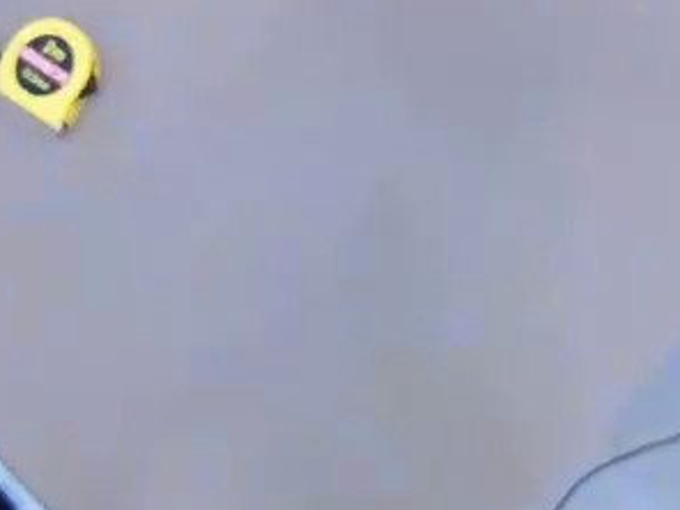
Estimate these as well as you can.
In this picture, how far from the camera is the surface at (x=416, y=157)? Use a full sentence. In this image, the depth of the surface at (x=416, y=157) is roughly 47.6cm.
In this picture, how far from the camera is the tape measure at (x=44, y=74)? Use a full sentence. In this image, the depth of the tape measure at (x=44, y=74) is roughly 47.0cm.
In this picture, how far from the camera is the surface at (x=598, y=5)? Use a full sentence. In this image, the depth of the surface at (x=598, y=5) is roughly 47.7cm.
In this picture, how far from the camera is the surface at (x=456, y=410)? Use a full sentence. In this image, the depth of the surface at (x=456, y=410) is roughly 46.6cm.
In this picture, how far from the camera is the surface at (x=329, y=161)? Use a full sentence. In this image, the depth of the surface at (x=329, y=161) is roughly 47.9cm.
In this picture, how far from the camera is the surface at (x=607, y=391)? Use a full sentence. In this image, the depth of the surface at (x=607, y=391) is roughly 46.2cm.
